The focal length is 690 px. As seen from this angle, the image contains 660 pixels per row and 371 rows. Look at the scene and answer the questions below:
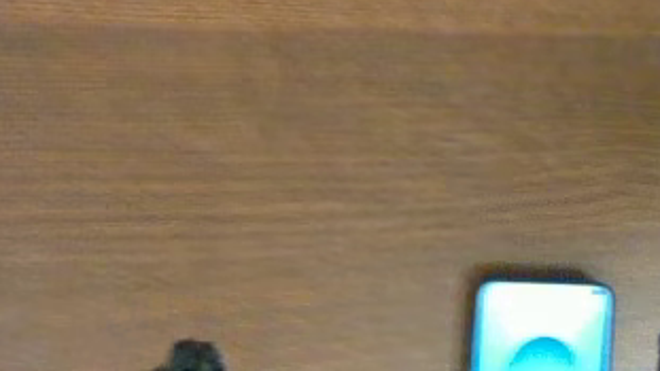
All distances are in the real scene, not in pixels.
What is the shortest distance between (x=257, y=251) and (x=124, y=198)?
0.201 feet

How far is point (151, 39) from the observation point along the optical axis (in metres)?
0.32

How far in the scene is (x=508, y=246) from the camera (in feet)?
1.13

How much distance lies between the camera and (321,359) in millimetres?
331

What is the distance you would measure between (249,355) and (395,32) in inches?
6.51

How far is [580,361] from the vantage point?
0.34 metres

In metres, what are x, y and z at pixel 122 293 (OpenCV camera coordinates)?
(-0.087, 0.046, 0.317)

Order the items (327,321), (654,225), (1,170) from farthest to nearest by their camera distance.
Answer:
(654,225), (327,321), (1,170)

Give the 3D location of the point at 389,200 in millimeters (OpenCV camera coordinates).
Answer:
(30, 7, 335)

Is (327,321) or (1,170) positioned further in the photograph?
(327,321)

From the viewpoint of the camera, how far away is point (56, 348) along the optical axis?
0.31 meters

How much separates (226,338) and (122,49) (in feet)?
0.44

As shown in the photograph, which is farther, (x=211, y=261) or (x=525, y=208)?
(x=525, y=208)

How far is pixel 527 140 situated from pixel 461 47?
0.06 meters

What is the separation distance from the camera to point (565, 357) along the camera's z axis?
0.34m

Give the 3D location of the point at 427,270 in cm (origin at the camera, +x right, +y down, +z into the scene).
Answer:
(4.9, 4.2, 33.9)

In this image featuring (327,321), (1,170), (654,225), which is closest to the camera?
(1,170)

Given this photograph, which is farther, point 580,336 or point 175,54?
point 580,336

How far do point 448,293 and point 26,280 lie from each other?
0.606 ft

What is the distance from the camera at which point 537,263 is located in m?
0.35

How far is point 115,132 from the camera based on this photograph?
1.034 ft

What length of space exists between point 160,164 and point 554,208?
0.19 metres

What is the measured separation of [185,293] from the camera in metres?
0.32
